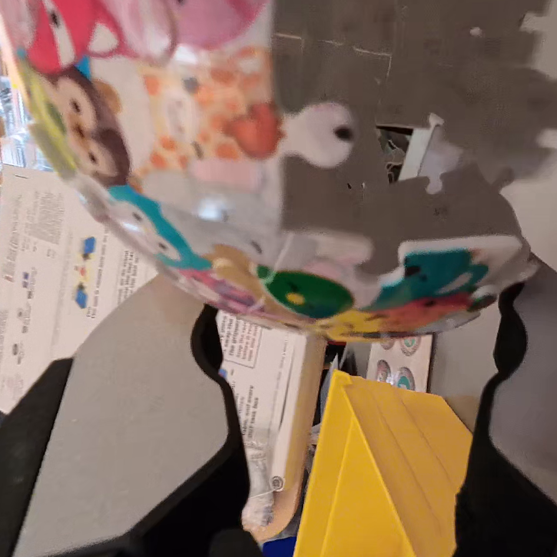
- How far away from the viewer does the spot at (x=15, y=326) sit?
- Somewhere near 0.605 m.
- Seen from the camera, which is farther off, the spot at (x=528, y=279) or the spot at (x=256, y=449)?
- the spot at (x=256, y=449)
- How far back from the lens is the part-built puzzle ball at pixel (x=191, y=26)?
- Maybe 0.045 m.
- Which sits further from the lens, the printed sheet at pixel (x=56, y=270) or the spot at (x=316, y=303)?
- My answer is the printed sheet at pixel (x=56, y=270).
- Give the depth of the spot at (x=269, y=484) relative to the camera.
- About 0.425 m.
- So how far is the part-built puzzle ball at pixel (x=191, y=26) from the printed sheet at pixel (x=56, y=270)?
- It's about 0.564 m.
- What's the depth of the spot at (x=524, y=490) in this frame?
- I'd estimate 0.060 m.
